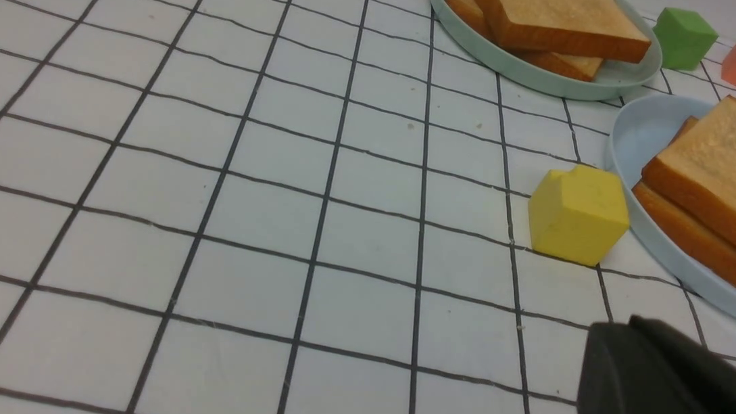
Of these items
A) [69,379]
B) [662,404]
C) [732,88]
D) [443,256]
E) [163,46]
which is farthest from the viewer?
[732,88]

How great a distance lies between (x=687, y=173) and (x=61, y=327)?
0.284 m

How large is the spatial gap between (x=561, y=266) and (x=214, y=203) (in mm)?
164

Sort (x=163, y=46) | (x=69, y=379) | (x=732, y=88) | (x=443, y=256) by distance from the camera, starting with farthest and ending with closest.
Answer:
(x=732, y=88)
(x=163, y=46)
(x=443, y=256)
(x=69, y=379)

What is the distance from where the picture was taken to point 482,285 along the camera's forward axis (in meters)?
0.269

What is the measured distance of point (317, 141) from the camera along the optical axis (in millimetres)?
307

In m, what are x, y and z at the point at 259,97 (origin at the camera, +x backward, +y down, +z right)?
(-0.318, -0.057, -0.056)

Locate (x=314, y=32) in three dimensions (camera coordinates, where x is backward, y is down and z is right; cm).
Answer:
(-37.8, -10.7, -3.3)

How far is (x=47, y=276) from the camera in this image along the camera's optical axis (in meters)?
0.215

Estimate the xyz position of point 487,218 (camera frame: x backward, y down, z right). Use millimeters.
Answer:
(-301, 6, 59)

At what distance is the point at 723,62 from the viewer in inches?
20.05

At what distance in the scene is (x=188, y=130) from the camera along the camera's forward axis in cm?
28.5

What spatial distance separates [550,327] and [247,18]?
0.246m

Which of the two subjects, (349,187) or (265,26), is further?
(265,26)

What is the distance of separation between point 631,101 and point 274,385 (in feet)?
0.975

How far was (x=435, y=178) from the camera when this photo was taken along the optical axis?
31.2 cm

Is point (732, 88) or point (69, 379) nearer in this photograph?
point (69, 379)

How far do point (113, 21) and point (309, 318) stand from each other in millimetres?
202

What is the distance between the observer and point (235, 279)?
236mm

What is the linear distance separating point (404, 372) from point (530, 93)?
9.20 inches

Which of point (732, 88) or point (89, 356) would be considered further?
point (732, 88)

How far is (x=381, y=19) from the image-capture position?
1.351 ft

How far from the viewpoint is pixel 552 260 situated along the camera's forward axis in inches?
11.55
